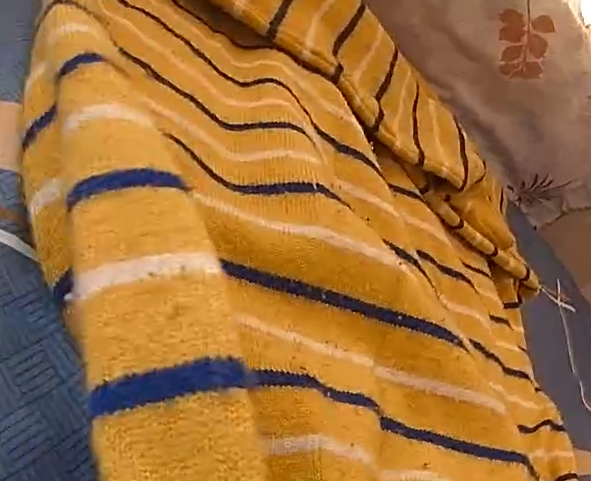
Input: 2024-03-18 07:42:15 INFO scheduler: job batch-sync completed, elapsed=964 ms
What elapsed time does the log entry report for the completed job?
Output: The log entry reports an elapsed time of 964 ms.
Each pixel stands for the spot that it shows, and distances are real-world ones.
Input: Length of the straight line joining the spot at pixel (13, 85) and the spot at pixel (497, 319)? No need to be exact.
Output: ~32 centimetres
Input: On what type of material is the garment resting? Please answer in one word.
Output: Fabric
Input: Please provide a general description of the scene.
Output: A knitted garment with horizontal stripes is spread loosely across patterned fabric, with part of it folded over. Beneath and beside it are a blue textile and a paler one bearing a leaf motif. A loose pale thread is visible near the right side.
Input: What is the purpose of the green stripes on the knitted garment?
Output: The stripes are dark blue and white, not green.
